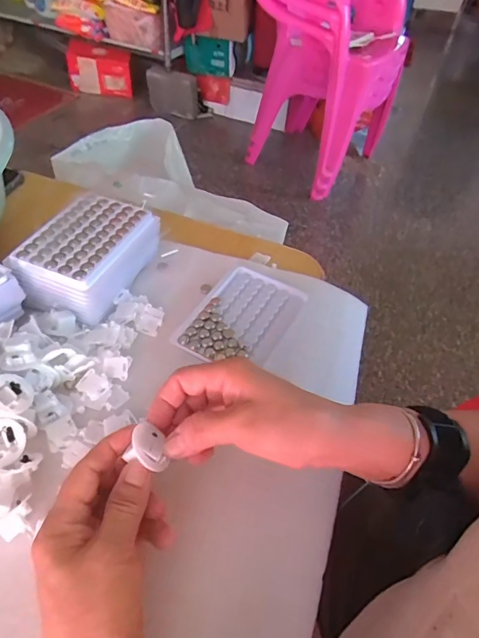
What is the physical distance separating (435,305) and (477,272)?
0.258 meters

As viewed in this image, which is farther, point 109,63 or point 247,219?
point 109,63

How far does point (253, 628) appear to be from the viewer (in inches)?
11.14

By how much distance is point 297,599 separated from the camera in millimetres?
297

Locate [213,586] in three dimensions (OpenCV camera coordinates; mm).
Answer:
(-18, 183, 292)

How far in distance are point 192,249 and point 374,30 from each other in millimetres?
1817

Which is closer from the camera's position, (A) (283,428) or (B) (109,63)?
(A) (283,428)

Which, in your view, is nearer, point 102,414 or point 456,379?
point 102,414

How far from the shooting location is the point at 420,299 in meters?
1.608

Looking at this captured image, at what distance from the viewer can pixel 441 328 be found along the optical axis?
1.441 meters

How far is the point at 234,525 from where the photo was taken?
31.3cm

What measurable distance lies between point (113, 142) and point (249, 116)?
1887 millimetres

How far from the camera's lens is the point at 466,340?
1421 millimetres

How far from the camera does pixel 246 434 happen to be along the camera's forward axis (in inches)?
10.63

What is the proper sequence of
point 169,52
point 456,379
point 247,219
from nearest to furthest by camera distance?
1. point 247,219
2. point 456,379
3. point 169,52

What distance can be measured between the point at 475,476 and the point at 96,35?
9.301ft

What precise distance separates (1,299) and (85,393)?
11.5 centimetres

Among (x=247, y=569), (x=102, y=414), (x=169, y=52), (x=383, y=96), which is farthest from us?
(x=169, y=52)

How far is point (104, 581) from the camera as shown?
0.219 m

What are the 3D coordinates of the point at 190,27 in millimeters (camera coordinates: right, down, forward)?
(-251, -1500, 2195)

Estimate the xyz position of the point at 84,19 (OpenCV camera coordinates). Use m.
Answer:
(-0.833, -1.609, 2.291)

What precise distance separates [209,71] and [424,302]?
1.765m

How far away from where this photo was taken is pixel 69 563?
0.734ft
